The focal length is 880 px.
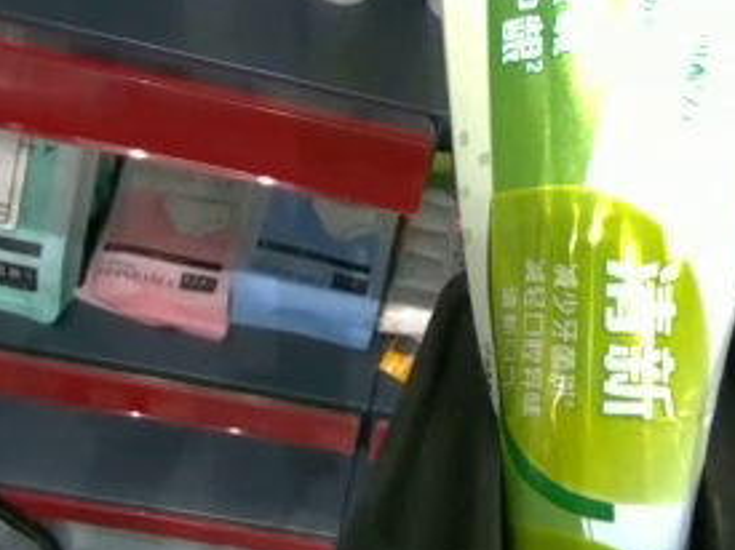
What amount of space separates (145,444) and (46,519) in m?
0.181

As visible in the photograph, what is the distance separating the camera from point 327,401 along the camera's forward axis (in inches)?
29.98

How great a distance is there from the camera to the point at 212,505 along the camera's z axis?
111.9cm

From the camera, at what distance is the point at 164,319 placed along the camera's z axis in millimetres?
755

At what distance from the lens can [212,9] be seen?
37.6cm

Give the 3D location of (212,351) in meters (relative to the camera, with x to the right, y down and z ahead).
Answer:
(-0.130, 0.067, 0.767)

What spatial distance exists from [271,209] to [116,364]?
18.1cm

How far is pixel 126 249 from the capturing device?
29.87 inches

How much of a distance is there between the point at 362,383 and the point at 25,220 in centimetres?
29.5

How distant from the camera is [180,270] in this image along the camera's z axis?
75.4 centimetres

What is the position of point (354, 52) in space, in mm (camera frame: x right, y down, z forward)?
(-5, -92, 374)

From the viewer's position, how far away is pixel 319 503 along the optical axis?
1120 mm

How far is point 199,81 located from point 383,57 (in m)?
0.075

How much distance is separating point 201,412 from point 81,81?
45.2cm

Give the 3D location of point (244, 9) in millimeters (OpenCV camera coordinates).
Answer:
(-50, -108, 378)

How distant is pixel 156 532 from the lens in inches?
45.36

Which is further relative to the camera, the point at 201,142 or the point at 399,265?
the point at 399,265

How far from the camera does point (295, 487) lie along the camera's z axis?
1127 millimetres

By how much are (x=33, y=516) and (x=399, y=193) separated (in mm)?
934
